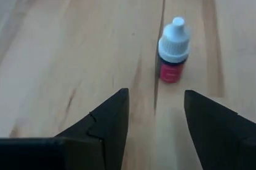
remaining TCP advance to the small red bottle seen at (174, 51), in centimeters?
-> 0.8 centimeters.
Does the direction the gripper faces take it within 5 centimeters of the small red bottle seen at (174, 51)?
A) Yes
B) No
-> A
